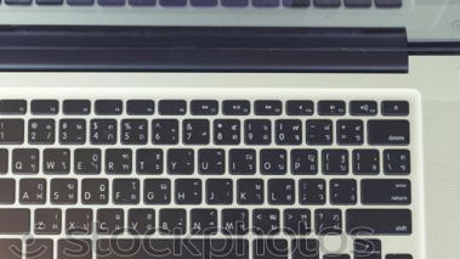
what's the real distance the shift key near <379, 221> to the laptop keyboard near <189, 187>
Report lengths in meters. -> Straight line: 0.12 m.
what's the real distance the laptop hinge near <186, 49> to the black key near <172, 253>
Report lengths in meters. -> Straight line: 0.13 m.
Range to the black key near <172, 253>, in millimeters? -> Roughly 573 mm.
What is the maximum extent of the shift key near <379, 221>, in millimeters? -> About 41 mm, I think.
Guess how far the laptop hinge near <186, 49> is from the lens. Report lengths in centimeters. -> Maybe 59 cm.
